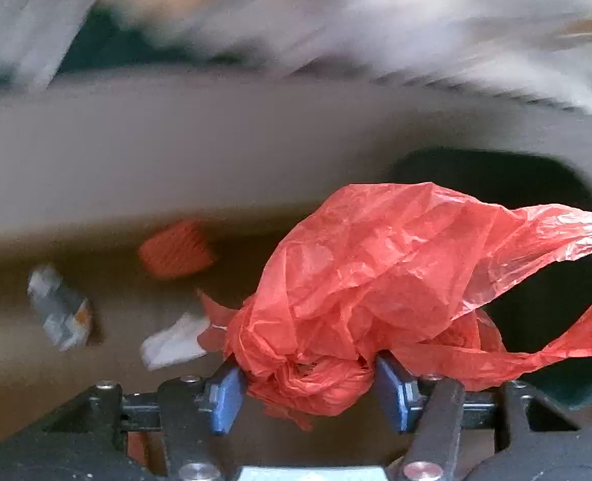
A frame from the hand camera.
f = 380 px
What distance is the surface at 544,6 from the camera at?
around 0.132 m

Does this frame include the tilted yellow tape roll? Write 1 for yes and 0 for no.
0

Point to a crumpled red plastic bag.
391,276

